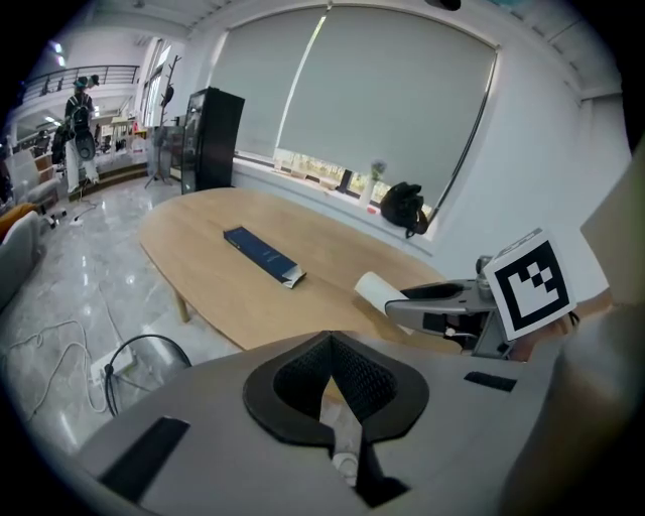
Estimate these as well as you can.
Prompt: Of the two, the dark blue box at (265, 254) and the point at (410, 297), which one is farther back?
Response: the dark blue box at (265, 254)

Prompt: Of the two, the point at (280, 229) and the point at (290, 198), which one is farther back?
Response: the point at (290, 198)

Prompt: Of the two, the point at (385, 191) and the point at (408, 175), which one is farther back?
Response: the point at (385, 191)

Prompt: Of the two, the point at (281, 262) and the point at (313, 187), which one is farther back?
Response: the point at (313, 187)

Prompt: If I drew a straight line from the dark blue box at (265, 254) to the point at (290, 198), how long would it be? [cm]
Response: 130.0 cm

